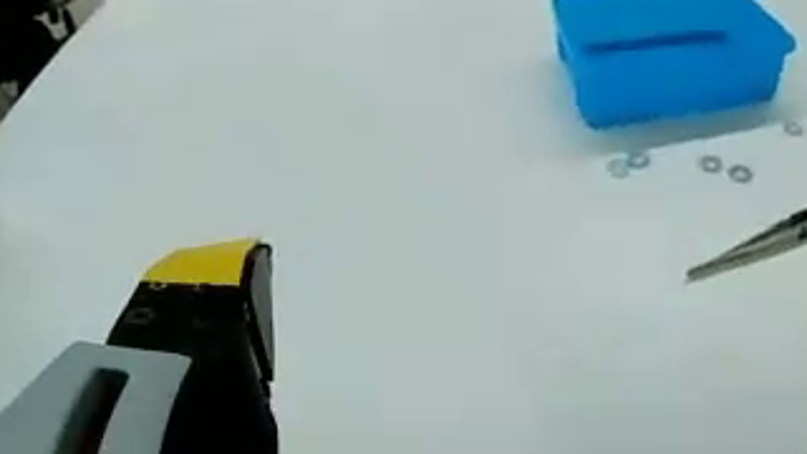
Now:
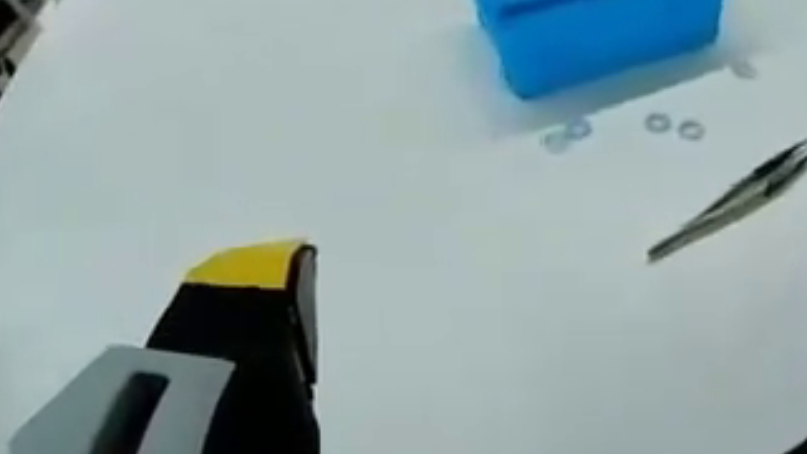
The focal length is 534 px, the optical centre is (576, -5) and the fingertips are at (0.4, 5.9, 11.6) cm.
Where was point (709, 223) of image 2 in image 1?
[745, 256]
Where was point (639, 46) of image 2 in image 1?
[702, 94]
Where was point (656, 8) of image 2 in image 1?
[722, 63]
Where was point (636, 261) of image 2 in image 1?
[675, 281]
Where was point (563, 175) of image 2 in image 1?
[618, 200]
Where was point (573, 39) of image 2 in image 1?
[644, 80]
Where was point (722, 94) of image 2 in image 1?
[772, 146]
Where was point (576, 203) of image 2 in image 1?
[627, 224]
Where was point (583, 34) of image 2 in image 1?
[656, 75]
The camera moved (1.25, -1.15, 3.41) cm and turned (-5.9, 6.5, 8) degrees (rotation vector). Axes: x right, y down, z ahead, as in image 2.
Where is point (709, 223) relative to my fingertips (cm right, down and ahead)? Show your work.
Match in image 1: (745, 256)
Lens distortion: too large to triangulate
Estimated depth ~ 25.3 cm
Right of the camera ~ 6.9 cm
Down from the camera ~ 11.8 cm
Offset = (right, down, depth) - fingertips = (6.9, 11.8, 25.3) - (0.4, 5.9, 11.6) = (6.5, 5.9, 13.7) cm
Is that point where the fingertips would close? no
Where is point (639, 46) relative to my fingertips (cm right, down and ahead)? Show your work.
Match in image 1: (702, 94)
Lens distortion: too large to triangulate
Estimated depth ~ 35.4 cm
Right of the camera = (x - centre x) * depth / focal length = (639 - 576) * 35.4 / 534 = 4.2 cm
Down from the camera = (y - centre y) * depth / focal length = (46 - (-5)) * 35.4 / 534 = 3.4 cm
Offset = (right, down, depth) - fingertips = (4.2, 3.4, 35.4) - (0.4, 5.9, 11.6) = (3.8, -2.5, 23.8) cm
Is that point where the fingertips would close? no
